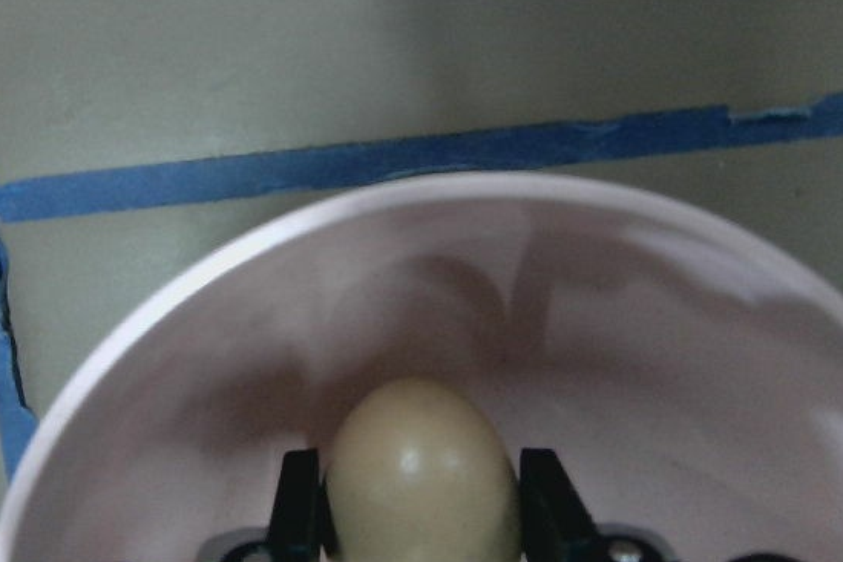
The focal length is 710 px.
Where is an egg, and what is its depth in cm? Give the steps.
Location: (422, 486)
Endpoints: (327, 491), (517, 491)
Size in the image = 517 - 327 = 190 px
Actual size: about 3.8 cm
Depth = focal length * actual size / size in the image = 710 * 3.8 / 190 = 14.2 cm
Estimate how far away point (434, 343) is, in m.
0.16
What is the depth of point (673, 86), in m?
0.16
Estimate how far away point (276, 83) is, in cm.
16.0
